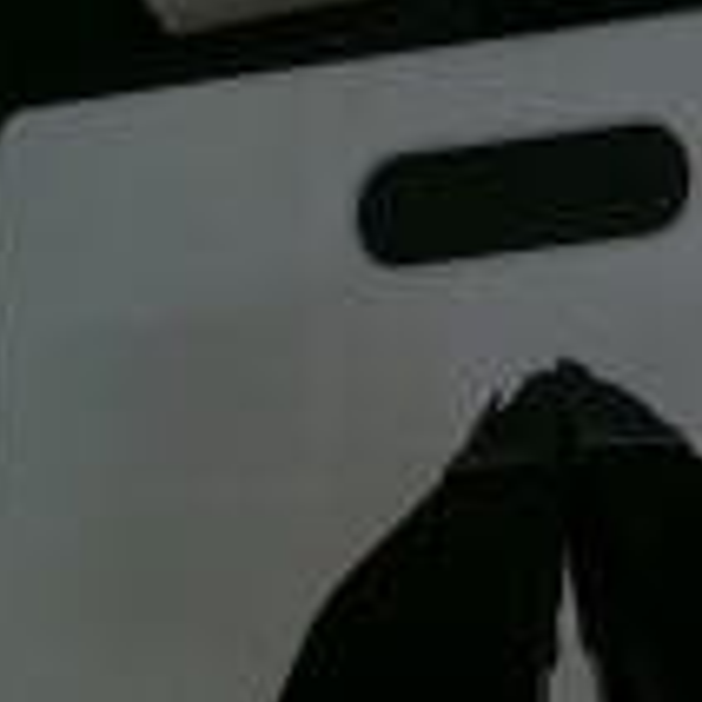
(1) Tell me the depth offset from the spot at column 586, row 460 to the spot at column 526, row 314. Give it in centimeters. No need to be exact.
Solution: by 11 centimetres
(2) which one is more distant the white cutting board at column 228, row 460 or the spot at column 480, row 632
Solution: My answer is the white cutting board at column 228, row 460.
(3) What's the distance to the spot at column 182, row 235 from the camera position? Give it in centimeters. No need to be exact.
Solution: Looks like 24 centimetres.
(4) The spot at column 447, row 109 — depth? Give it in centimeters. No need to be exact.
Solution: It's about 23 centimetres away.
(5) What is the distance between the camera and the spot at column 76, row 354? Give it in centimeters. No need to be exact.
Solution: The camera is 25 centimetres from the spot at column 76, row 354.
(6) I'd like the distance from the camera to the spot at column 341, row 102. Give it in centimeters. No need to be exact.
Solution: Looks like 24 centimetres.
